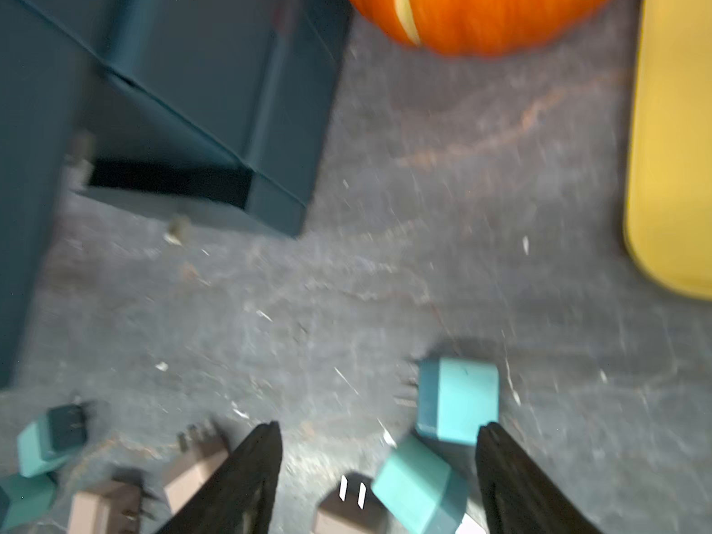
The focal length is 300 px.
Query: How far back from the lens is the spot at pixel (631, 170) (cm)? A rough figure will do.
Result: 16
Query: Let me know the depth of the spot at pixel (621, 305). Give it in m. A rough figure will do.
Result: 0.17
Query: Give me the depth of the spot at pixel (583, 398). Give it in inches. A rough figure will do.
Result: 7
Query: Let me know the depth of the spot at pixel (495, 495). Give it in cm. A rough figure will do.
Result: 8
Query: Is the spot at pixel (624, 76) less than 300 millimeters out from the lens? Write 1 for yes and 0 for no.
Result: 1
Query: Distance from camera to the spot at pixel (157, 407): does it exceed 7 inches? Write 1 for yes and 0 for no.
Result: 1
